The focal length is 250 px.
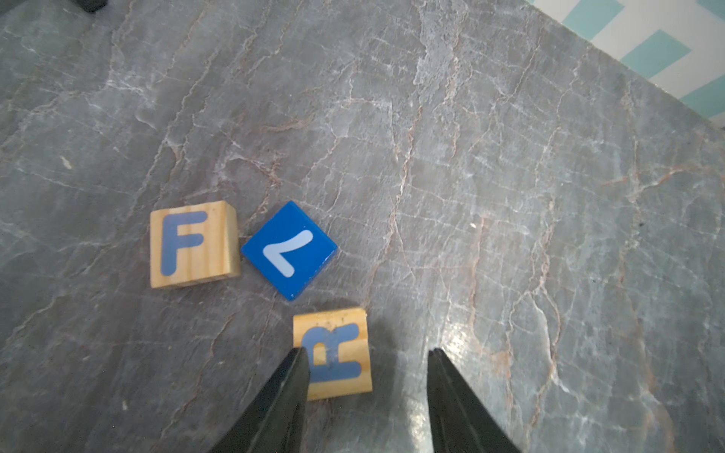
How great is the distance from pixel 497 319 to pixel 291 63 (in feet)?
0.569

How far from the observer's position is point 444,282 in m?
0.129

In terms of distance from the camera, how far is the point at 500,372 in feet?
0.402

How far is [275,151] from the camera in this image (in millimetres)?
134

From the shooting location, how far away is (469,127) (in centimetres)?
15.2

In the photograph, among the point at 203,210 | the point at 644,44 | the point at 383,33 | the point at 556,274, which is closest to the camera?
the point at 203,210

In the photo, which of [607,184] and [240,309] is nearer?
[240,309]

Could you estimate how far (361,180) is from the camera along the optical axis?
0.136 meters

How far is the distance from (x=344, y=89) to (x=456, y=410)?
149mm

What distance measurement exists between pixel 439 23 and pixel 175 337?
226mm

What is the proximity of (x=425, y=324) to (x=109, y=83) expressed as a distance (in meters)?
0.198

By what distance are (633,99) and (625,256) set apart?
0.113m

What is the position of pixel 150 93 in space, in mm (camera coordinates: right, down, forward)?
(-111, -66, 133)

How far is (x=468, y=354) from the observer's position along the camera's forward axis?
12.3 cm

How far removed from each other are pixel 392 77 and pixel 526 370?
0.545ft

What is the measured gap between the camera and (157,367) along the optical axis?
0.349 ft

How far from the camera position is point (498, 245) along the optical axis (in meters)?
0.138

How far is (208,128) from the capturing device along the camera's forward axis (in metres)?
0.132

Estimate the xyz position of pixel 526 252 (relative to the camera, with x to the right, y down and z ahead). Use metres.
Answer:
(0.090, 0.013, 0.138)

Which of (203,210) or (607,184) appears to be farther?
(607,184)

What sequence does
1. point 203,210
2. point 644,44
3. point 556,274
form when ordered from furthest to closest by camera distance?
point 644,44 > point 556,274 > point 203,210

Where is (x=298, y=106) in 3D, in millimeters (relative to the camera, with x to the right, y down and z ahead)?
(-36, -63, 141)

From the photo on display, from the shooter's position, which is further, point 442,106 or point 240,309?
point 442,106
